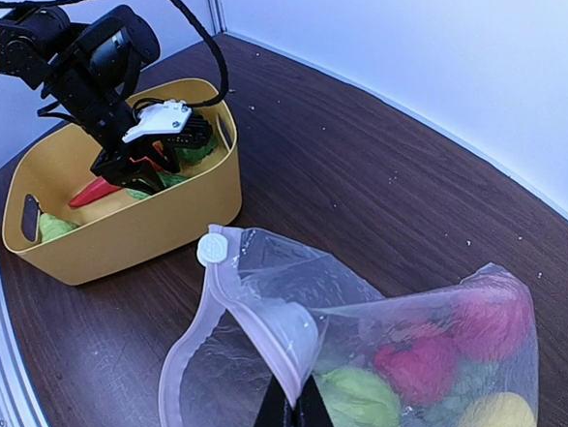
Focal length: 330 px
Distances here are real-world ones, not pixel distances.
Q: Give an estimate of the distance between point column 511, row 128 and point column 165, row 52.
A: Approx. 31.7 inches
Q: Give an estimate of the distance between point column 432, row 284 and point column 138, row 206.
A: Approx. 12.8 inches
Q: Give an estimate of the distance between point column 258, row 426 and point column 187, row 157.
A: Approx. 17.8 inches
